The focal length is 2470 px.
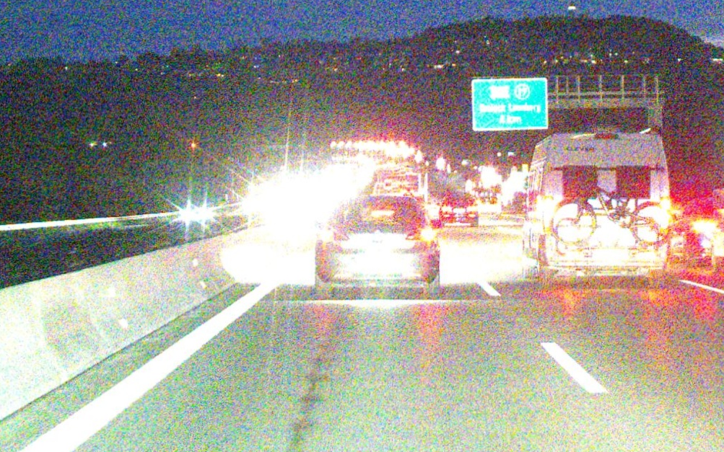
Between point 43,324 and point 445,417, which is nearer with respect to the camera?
point 445,417

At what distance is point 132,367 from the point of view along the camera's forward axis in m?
21.0

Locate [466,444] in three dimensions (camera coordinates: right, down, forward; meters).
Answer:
(0.63, 1.30, 14.80)

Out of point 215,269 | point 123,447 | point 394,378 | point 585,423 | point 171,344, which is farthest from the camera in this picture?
point 215,269

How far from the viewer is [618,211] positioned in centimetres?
3721

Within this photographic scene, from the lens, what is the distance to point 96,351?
819 inches

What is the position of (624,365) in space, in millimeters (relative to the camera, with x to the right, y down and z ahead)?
(2245, 1183, 21116)

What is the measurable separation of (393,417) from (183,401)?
1.91 metres

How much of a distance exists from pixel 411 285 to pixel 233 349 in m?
10.7

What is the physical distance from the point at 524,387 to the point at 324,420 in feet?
9.93

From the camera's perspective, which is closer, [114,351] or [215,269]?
[114,351]

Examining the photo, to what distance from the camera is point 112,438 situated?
15.0 m

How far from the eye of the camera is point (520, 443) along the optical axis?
14.8m

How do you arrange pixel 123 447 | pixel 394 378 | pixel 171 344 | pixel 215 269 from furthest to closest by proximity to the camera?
pixel 215 269
pixel 171 344
pixel 394 378
pixel 123 447

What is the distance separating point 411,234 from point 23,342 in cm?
1601

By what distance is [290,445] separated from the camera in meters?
14.7

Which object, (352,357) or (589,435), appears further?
(352,357)

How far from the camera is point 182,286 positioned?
2988 cm

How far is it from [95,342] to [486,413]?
5.25 m

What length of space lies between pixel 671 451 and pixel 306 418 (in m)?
3.05

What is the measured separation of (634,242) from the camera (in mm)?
37416

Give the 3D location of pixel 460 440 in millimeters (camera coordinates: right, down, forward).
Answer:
(600, 1297, 15058)

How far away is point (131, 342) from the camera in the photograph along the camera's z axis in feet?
75.0
